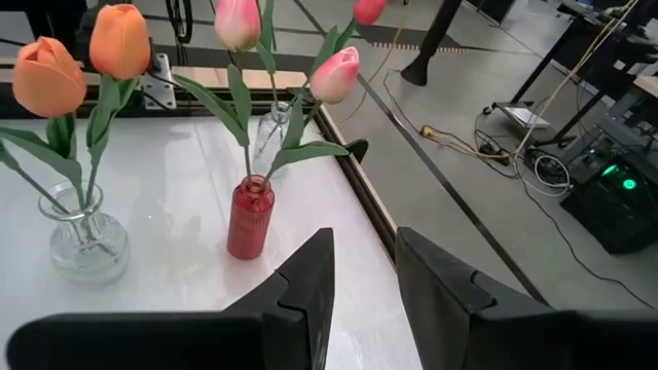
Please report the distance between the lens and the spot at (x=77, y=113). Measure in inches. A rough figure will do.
Its depth is about 22 inches.

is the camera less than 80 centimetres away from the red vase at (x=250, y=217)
Yes

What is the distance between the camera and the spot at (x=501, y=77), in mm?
Looks like 3774 millimetres.

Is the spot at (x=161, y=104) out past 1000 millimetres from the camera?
No

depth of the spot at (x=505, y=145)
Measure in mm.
The camera is 2715 millimetres from the spot at (x=505, y=145).

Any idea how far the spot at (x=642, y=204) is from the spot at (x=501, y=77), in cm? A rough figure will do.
The distance is about 224 centimetres.

